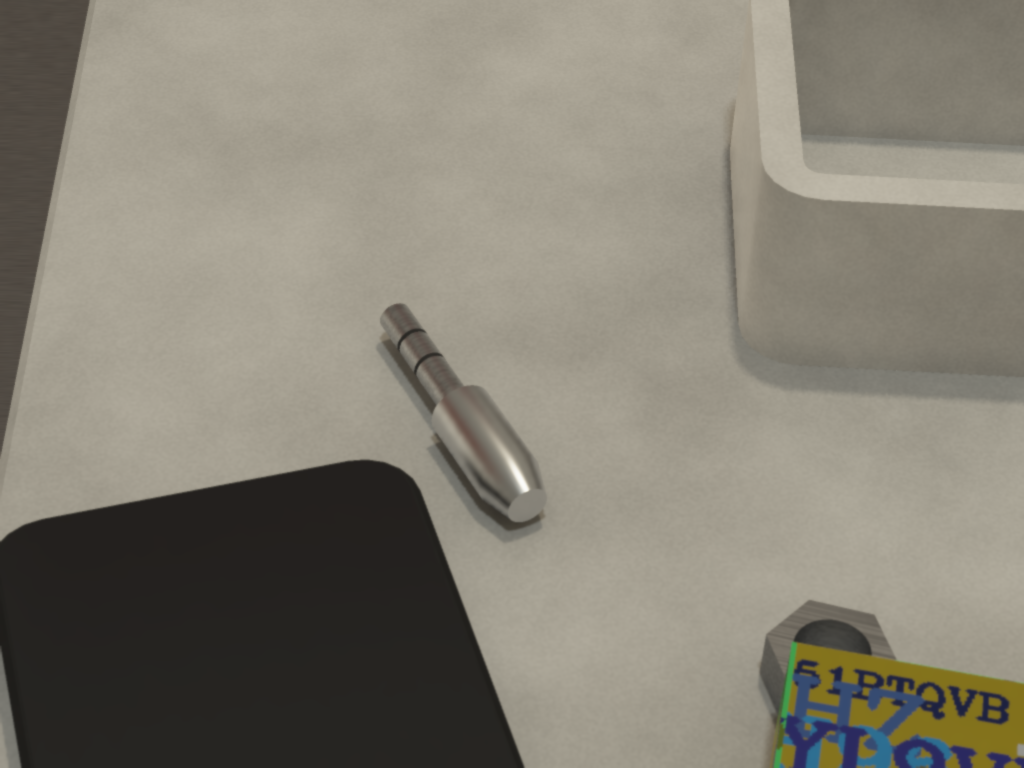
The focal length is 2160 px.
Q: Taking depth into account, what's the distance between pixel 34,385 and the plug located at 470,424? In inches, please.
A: Estimated: 3.4 inches.
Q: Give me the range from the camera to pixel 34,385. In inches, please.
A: I'd say 16.1 inches.
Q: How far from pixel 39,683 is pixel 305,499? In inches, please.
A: Somewhere around 2.3 inches.
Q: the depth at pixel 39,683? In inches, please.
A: I'd say 13.7 inches.
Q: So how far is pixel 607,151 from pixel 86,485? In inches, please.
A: ~5.6 inches
